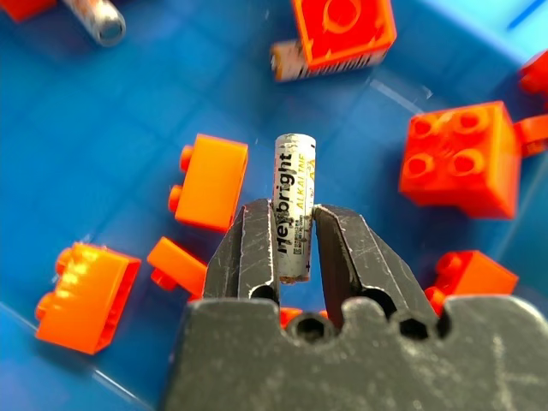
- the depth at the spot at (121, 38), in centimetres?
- 16.1 centimetres
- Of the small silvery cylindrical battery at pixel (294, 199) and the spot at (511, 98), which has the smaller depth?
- The small silvery cylindrical battery at pixel (294, 199)
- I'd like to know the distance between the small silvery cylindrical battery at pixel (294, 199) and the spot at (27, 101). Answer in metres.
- 0.138 metres
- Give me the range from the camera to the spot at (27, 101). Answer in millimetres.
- 156 millimetres
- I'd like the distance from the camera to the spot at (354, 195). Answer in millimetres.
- 156 millimetres
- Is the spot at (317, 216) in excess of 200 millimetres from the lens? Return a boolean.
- False
